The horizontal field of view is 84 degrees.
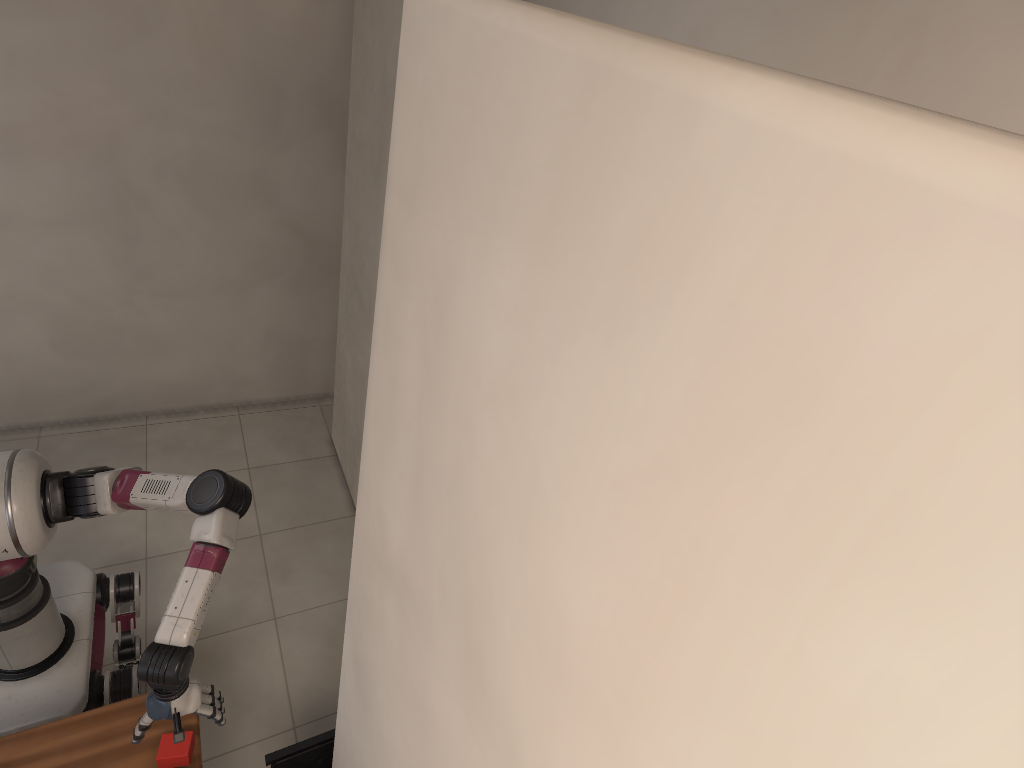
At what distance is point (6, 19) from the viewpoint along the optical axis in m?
1.977

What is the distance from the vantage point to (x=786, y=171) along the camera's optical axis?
0.597 ft

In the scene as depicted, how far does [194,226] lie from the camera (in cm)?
263.3

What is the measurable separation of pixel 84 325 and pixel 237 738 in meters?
1.986

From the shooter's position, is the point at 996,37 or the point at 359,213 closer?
the point at 996,37

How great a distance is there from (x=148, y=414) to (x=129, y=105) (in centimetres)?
159.0

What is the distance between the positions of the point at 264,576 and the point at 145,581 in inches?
17.91

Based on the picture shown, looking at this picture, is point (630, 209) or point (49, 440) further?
point (49, 440)

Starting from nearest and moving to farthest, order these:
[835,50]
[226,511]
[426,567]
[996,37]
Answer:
[426,567], [996,37], [835,50], [226,511]

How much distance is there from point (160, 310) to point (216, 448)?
2.481 feet

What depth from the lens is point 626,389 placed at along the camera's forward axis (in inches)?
10.28

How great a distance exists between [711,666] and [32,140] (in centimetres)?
296.7

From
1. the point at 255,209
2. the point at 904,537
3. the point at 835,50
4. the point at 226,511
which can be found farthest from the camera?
the point at 255,209

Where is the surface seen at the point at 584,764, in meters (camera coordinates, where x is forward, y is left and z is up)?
(0.325, -0.042, -0.219)

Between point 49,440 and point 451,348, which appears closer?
point 451,348

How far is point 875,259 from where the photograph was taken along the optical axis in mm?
161

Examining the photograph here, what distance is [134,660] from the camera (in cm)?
191.8

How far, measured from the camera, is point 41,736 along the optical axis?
1198 mm

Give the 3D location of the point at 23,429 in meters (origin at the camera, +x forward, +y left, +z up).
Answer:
(2.827, 2.448, -0.228)

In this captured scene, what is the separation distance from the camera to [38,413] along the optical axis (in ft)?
9.262

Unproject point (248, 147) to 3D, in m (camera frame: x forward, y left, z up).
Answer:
(2.539, 1.186, 1.064)

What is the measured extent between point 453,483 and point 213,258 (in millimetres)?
2781

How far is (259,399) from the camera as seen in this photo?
3.339m
